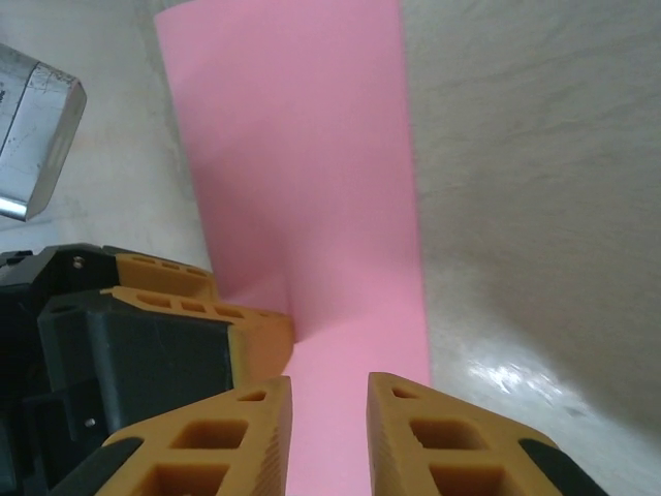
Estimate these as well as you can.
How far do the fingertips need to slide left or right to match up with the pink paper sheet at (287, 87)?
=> 1.5 centimeters to the left
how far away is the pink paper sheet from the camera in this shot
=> Roughly 13.3 centimeters
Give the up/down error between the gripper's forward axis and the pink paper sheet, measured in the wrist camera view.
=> 5.9 centimeters up
